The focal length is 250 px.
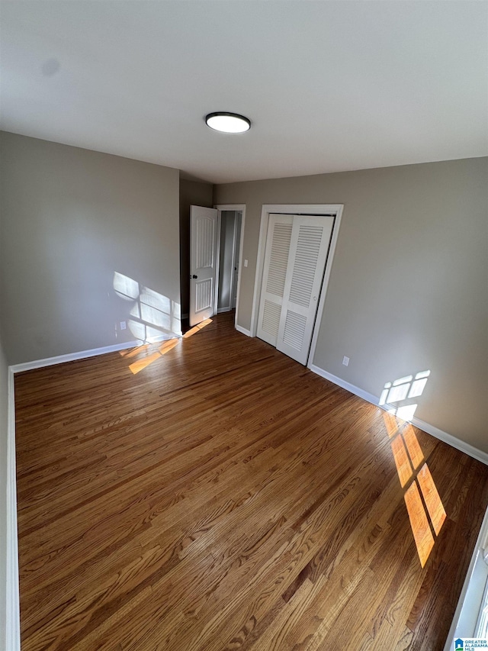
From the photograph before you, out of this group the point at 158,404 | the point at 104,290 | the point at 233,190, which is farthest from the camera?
the point at 233,190

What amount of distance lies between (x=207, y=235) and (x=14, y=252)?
2.60 m

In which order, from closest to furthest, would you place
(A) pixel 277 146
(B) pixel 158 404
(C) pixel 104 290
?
(A) pixel 277 146 < (B) pixel 158 404 < (C) pixel 104 290

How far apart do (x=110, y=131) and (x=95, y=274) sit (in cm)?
158

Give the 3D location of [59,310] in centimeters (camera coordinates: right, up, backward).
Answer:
(-218, 18, -292)

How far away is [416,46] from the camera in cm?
90

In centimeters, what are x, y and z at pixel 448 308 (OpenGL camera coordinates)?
(179, 15, -216)

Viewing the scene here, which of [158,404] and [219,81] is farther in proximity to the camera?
[158,404]

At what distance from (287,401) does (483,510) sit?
1631 millimetres

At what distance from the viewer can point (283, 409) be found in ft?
8.59

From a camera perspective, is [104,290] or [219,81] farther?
[104,290]

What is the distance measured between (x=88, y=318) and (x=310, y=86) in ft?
10.5

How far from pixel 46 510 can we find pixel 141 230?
296cm

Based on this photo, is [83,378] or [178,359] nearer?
[83,378]

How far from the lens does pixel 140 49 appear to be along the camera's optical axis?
3.39 ft

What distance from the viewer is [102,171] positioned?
2.82 m

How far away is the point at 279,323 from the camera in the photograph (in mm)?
3814

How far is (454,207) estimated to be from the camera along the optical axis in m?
2.03

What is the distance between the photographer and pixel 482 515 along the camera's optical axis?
1.73 meters

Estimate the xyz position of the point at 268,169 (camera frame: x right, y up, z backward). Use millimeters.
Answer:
(278, 1810, -2871)

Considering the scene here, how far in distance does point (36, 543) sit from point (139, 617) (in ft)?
2.38

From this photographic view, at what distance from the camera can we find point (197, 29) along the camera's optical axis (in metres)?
0.90

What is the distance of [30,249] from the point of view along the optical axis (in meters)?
2.60
